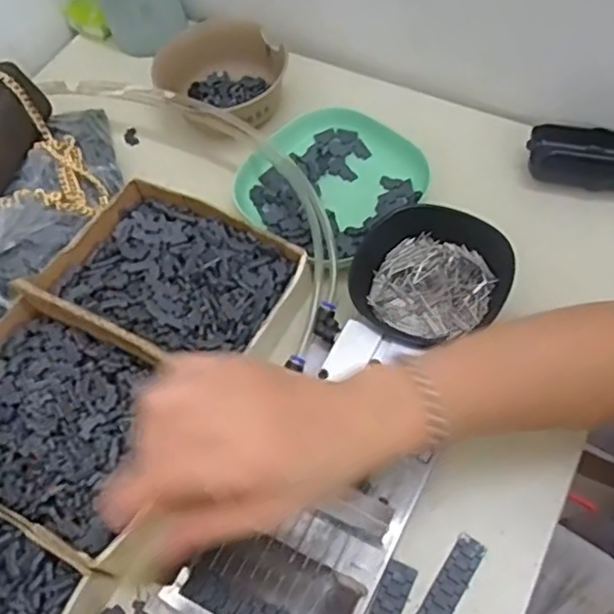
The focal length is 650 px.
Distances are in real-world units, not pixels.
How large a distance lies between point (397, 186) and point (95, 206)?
9.52 inches

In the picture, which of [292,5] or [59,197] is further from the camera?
[292,5]

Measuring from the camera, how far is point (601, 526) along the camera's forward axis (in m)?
0.973

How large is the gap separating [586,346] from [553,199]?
0.632 feet

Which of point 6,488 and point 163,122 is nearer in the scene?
point 6,488

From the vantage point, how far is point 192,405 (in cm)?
28.3

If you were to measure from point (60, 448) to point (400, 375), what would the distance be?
23.9 cm

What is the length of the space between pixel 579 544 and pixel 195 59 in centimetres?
56.8

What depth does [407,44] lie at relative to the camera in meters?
0.572

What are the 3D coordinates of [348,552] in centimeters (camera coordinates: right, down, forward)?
(2.6, 15.0, 39.6)

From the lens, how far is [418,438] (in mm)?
316

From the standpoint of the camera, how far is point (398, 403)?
0.316 m

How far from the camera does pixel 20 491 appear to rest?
0.423 m

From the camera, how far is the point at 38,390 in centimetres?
45.5

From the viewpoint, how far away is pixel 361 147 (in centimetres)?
55.7

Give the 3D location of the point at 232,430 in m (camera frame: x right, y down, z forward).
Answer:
(-0.030, 0.052, 0.276)

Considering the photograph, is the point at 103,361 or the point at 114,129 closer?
the point at 103,361

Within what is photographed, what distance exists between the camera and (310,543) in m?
0.402

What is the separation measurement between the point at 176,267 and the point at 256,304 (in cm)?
6.9

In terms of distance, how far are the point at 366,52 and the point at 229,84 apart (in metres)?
0.132

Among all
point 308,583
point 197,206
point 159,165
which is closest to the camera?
point 308,583

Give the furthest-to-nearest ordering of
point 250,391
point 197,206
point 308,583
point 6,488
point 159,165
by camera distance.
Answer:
point 159,165, point 197,206, point 6,488, point 308,583, point 250,391

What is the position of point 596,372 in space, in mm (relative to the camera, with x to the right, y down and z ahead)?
(166, 38, 356)
